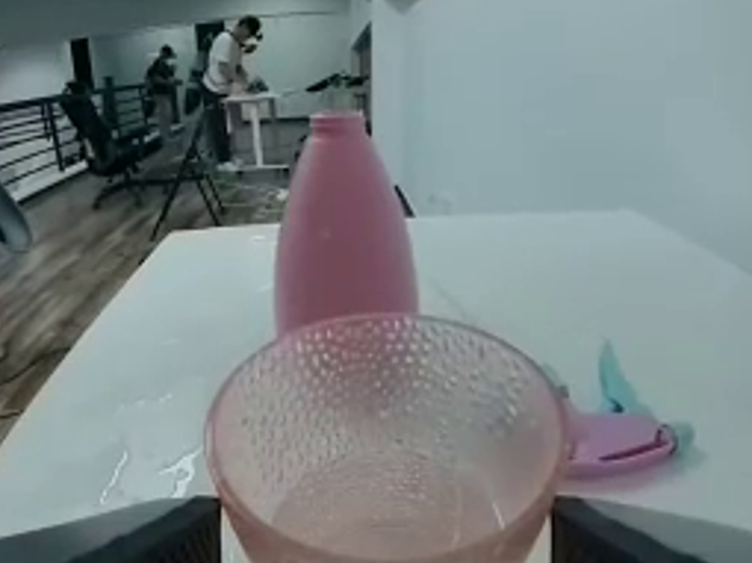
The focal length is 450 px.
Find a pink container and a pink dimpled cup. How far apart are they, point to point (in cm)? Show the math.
Pink container: at (346, 263), depth ~ 21.7 cm
Pink dimpled cup: at (387, 458), depth ~ 12.4 cm
Gap across the image ~ 6.3 cm
Depth gap = 21.7 - 12.4 = 9.3 cm
Total distance = sqrt(gap across the image**2 + depth gap**2) = sqrt(6.3**2 + 9.3**2) = 11.2 cm
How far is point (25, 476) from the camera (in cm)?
18.8
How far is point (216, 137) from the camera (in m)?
3.99
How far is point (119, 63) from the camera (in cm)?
421.9
